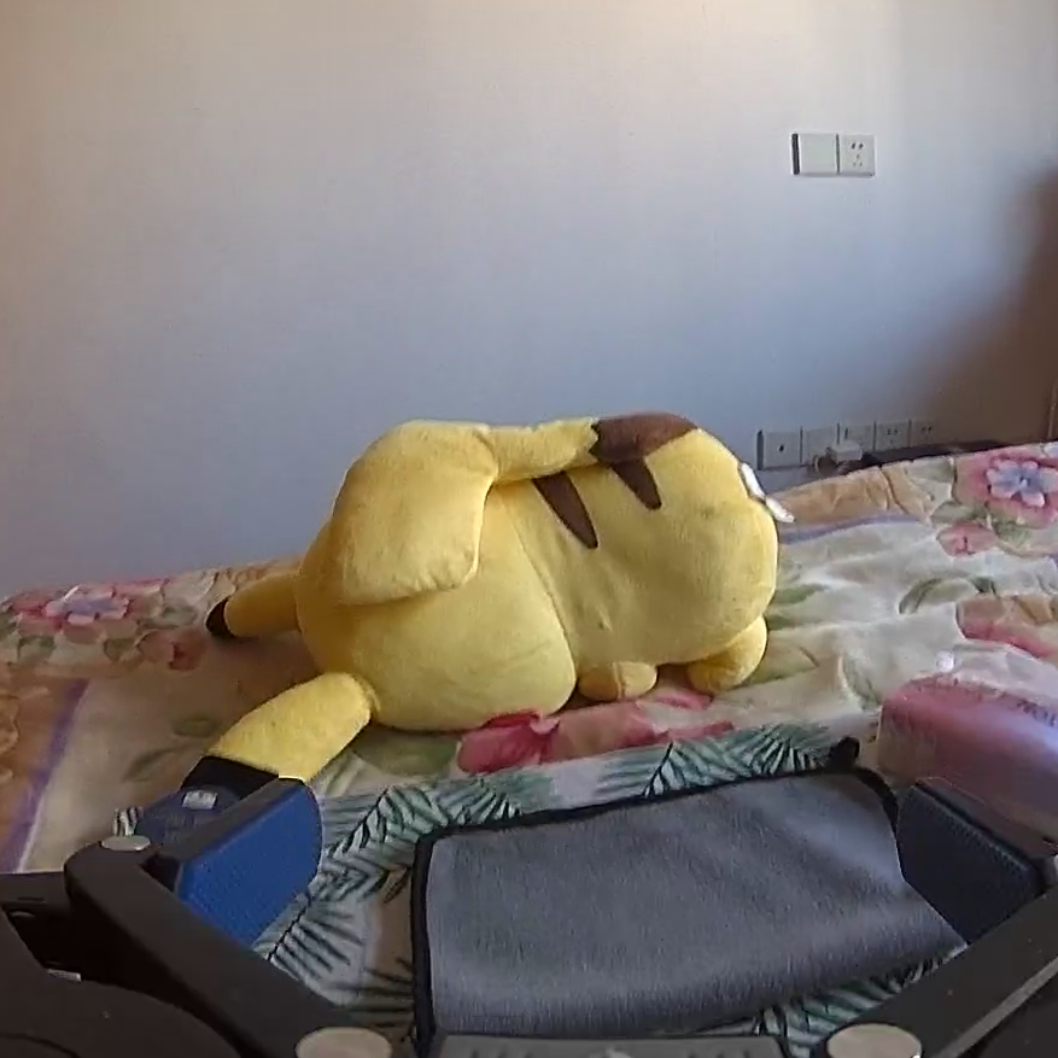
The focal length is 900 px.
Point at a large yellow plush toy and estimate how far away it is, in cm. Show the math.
Position in the image: (483, 573)
Edge pixels: (436, 422), (499, 716)
Apparent size = √((499 - 436)² + (716 - 422)²) = 301 px
Physical size ≈ 22.6 cm
Distance = focal length · physical size / apparent size = 900 · 22.6 / 301 = 67.6 cm
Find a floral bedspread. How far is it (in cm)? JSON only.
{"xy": [1018, 562], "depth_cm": 87.1}
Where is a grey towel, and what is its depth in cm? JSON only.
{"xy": [690, 911], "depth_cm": 46.5}
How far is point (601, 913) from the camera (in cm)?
46.6
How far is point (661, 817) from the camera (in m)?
0.541
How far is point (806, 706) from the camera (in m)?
0.687
